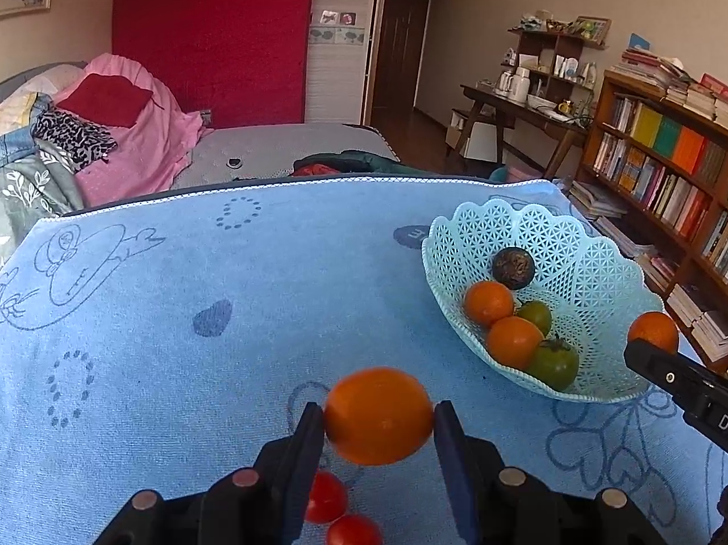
Query: After the large orange at (x=377, y=411) and the green tomato at (x=554, y=363) trade places, the green tomato at (x=554, y=363) ends up on which side of where it started in the image, left or right?
Result: Left.
Query: Which side of the large orange at (x=377, y=411) would I tap, left or right as seen in the image, to move it farther from the green tomato at (x=554, y=363)?
Result: Right.
